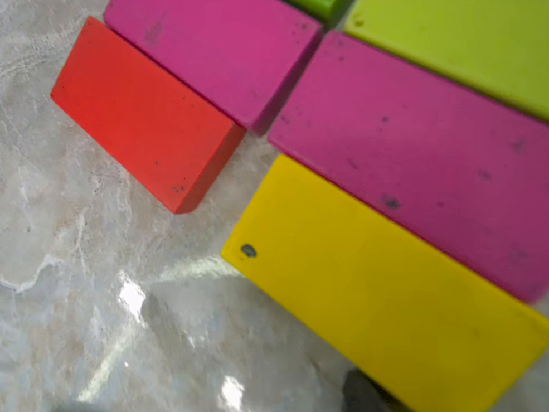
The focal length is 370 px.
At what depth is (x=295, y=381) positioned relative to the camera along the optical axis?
115 millimetres

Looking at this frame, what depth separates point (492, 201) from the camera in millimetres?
92

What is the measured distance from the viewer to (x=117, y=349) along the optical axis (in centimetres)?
12.5

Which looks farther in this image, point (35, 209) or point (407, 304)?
point (35, 209)

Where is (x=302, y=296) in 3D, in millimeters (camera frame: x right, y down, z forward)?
(5, 20, 99)

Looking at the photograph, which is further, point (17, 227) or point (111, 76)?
point (17, 227)

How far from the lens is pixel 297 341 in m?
0.115

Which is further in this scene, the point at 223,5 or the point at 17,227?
the point at 17,227

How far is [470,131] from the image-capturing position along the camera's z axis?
0.092 meters

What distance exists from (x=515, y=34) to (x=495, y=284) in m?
0.047

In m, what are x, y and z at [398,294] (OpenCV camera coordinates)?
(0.025, 0.018, 0.095)

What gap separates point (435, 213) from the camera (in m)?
0.093

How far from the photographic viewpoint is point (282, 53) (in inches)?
3.82

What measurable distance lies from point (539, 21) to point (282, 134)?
0.052 meters

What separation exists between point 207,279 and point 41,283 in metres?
0.070

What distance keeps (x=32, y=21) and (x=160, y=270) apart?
10.7 centimetres

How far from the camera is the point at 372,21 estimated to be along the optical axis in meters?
0.093

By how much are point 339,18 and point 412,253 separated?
2.26 inches

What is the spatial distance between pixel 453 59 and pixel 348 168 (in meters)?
0.029

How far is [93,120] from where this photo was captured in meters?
0.108

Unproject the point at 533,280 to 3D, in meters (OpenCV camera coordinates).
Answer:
(0.047, 0.013, 0.091)
